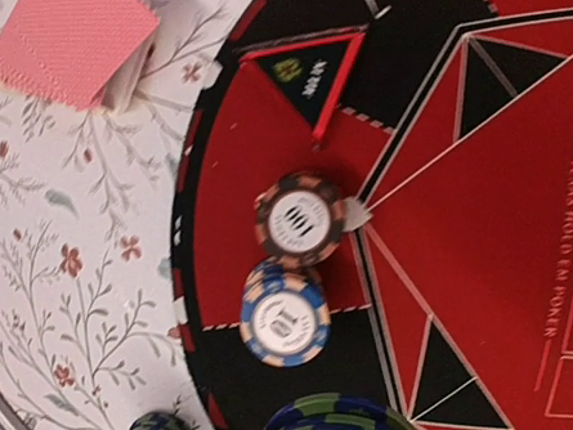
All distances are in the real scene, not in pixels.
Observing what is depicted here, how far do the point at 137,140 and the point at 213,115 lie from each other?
0.160 ft

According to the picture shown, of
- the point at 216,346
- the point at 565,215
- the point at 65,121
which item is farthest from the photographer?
the point at 65,121

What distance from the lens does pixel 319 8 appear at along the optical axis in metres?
0.22

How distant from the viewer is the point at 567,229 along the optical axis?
0.624 feet

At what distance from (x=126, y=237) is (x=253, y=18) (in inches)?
5.48

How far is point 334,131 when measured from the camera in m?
0.21

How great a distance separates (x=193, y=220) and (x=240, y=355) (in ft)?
0.25

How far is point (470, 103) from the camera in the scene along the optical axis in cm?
20.1

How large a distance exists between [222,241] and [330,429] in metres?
0.15

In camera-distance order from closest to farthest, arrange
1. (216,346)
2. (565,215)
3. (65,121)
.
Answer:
(565,215) → (216,346) → (65,121)

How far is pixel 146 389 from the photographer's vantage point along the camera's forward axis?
9.35 inches

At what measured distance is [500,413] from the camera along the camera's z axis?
0.20 metres

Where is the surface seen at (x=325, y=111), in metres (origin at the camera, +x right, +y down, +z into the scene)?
(0.018, -0.051, 0.211)

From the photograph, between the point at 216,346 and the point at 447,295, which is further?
the point at 216,346

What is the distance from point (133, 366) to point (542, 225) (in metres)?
0.24

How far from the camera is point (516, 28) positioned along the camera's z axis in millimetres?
195

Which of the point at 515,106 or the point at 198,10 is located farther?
the point at 198,10

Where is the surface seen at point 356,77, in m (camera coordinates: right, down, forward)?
(0.034, -0.069, 0.212)

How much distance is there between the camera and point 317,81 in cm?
21.3

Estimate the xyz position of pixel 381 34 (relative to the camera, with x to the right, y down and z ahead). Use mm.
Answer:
(47, -94, 210)

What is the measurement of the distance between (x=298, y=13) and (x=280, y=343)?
16.6 cm

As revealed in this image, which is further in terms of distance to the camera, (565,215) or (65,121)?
(65,121)

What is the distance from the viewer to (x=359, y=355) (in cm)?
21.1
